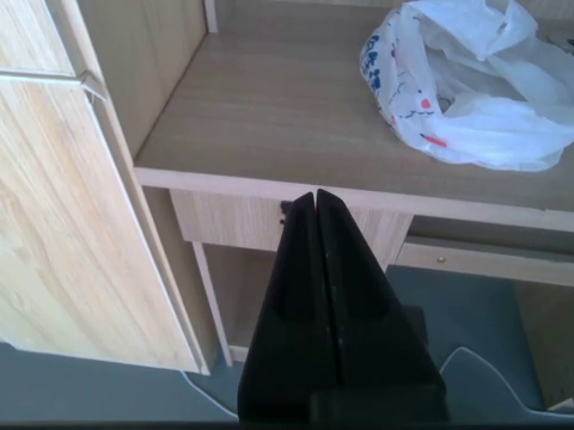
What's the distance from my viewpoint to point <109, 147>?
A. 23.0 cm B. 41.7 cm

B.

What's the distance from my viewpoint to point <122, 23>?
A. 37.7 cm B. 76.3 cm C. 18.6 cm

A.

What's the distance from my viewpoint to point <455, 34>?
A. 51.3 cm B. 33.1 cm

A.

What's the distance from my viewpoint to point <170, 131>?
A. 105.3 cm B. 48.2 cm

B.

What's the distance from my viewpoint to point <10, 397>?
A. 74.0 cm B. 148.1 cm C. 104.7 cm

C.

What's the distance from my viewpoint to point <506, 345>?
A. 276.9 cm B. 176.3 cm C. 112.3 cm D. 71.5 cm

C.

